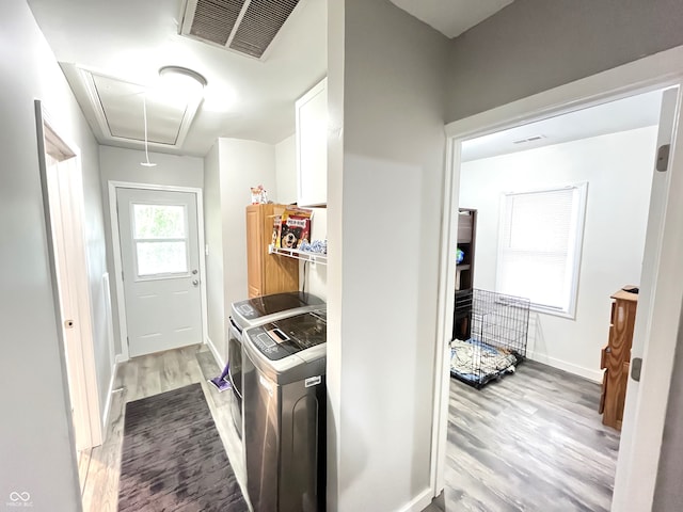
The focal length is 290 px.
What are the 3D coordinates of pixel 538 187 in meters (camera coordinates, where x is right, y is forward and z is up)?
(2.20, 3.19, 0.77)

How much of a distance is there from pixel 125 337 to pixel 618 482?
4.14 meters

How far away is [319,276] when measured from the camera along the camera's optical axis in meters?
2.29

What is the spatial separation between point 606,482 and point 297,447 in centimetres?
194

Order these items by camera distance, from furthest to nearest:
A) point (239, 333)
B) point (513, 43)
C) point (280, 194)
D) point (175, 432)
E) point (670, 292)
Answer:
1. point (280, 194)
2. point (175, 432)
3. point (239, 333)
4. point (513, 43)
5. point (670, 292)

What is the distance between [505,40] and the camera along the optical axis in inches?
46.4

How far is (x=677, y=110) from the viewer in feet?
2.80

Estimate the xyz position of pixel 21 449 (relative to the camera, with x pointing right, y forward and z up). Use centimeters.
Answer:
(-103, 92, -62)

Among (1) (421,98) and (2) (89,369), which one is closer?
(1) (421,98)

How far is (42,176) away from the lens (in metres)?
1.19

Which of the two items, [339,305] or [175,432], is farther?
[175,432]

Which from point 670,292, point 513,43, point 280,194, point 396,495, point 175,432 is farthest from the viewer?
point 280,194

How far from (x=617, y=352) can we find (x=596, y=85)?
2.16 meters

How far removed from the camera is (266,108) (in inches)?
81.2

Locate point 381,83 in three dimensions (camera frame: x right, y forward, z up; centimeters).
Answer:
(17, 119, 72)

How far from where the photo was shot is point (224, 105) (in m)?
2.00

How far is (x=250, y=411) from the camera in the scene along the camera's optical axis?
148cm

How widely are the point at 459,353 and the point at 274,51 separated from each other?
3.28 metres

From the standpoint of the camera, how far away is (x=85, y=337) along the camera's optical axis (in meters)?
1.92

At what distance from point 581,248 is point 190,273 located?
4405 mm

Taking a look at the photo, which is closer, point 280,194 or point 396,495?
point 396,495

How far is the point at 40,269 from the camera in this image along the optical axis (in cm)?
112

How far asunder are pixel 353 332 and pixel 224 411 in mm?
1864
